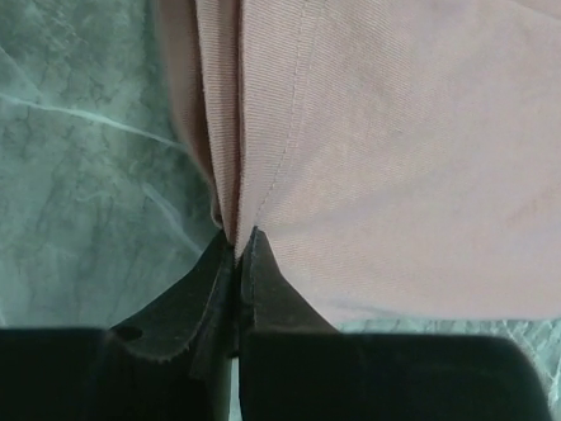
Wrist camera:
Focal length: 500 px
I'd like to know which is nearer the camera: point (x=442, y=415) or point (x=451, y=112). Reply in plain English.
Point (x=442, y=415) sits closer.
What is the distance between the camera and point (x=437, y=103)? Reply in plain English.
Depth: 183 mm.
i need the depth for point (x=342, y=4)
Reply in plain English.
Looks like 157 mm.
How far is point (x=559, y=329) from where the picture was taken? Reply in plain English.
Maybe 259 mm.
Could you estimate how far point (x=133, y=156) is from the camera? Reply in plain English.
Maybe 160 mm.
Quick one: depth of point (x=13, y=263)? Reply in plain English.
Its depth is about 158 mm.
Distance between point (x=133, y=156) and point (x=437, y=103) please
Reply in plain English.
I'd say 110 mm.
